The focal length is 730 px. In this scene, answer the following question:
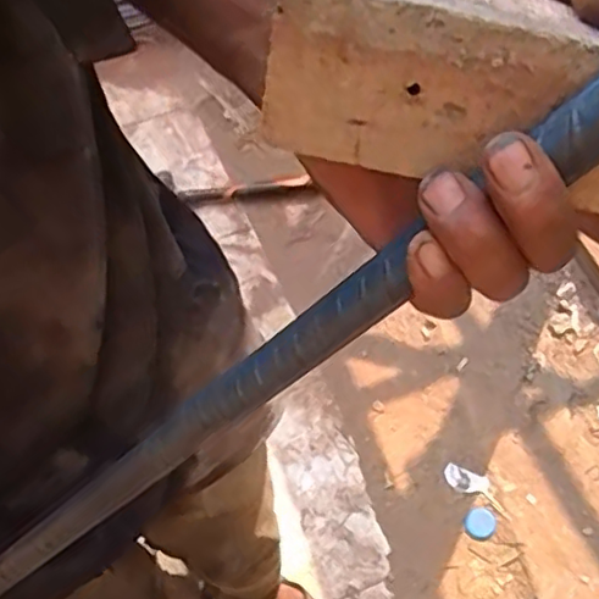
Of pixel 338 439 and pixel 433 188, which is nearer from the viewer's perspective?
pixel 433 188

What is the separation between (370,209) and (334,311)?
4.0cm

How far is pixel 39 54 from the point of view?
271 millimetres

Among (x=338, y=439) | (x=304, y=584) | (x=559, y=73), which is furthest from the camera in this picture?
(x=338, y=439)

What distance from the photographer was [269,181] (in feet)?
5.490

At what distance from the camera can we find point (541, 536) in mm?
1197

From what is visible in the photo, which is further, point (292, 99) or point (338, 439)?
point (338, 439)

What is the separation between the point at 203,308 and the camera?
505mm

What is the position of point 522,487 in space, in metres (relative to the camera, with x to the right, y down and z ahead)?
(0.399, 0.335, 1.250)

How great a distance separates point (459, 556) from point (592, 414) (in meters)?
0.377

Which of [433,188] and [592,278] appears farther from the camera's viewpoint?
[592,278]

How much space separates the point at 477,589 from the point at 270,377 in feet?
3.397

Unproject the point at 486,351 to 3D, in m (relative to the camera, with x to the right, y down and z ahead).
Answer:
(0.366, 0.102, 1.404)

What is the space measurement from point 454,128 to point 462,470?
1.137 meters

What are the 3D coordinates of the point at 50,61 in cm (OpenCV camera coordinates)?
(-8.6, -8.2, 27.8)

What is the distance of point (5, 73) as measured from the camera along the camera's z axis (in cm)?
26.7

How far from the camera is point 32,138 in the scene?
294mm

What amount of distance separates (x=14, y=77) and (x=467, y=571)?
3.736 feet

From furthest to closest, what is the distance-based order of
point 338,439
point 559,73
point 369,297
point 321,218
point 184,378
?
point 321,218, point 338,439, point 184,378, point 369,297, point 559,73

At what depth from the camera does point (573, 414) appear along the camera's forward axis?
132.3 cm

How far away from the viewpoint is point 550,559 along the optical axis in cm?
117.4

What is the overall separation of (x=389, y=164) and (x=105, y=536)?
1.398ft

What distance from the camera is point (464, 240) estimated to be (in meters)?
0.231
